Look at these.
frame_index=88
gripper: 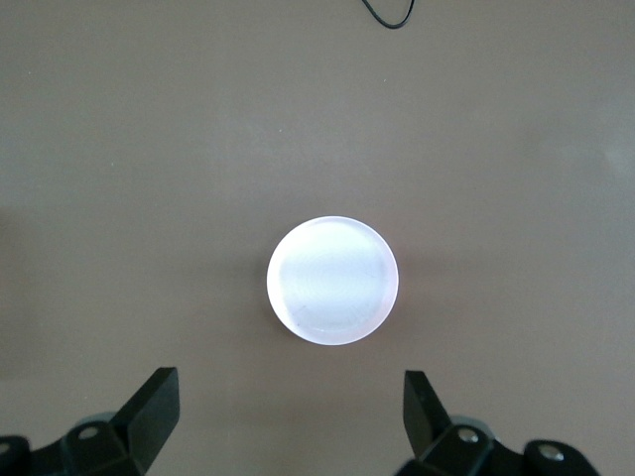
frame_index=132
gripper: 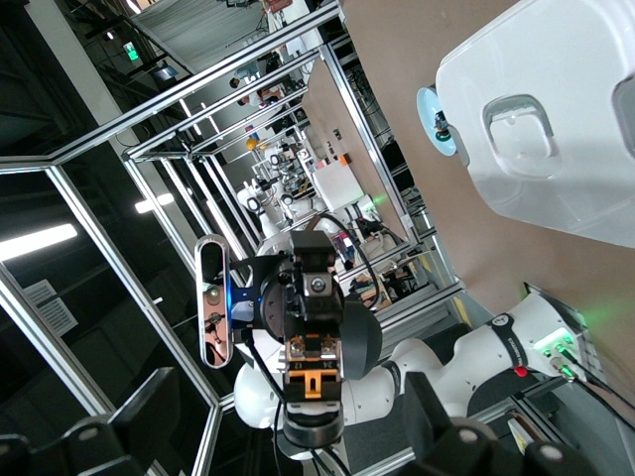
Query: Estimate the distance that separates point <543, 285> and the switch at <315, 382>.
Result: approx. 77.4cm
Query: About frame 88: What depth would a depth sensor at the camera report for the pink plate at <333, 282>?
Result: approx. 54.9cm
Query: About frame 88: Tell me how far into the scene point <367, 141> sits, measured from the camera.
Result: approx. 53.5cm
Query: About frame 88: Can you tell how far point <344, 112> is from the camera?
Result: approx. 53.0cm
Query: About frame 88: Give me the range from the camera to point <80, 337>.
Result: approx. 55.5cm
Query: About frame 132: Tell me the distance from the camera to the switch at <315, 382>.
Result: approx. 31.8cm
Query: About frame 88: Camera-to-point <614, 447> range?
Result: approx. 58.3cm
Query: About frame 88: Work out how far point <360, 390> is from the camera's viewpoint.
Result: approx. 57.0cm
